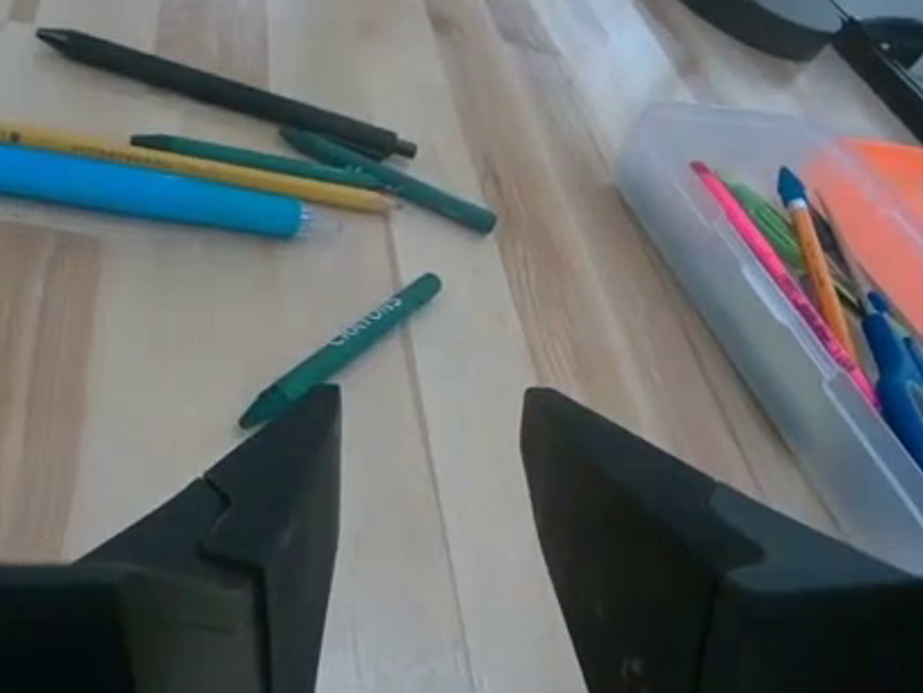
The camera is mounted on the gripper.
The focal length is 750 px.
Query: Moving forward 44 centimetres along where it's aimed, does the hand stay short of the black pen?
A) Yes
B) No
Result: B
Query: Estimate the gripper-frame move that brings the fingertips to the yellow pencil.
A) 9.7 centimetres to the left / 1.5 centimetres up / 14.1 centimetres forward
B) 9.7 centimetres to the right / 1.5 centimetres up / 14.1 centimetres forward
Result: A
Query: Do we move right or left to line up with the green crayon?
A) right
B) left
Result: B
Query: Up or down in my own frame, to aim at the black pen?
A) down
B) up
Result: B
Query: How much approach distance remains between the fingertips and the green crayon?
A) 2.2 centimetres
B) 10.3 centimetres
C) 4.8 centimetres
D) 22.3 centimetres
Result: B
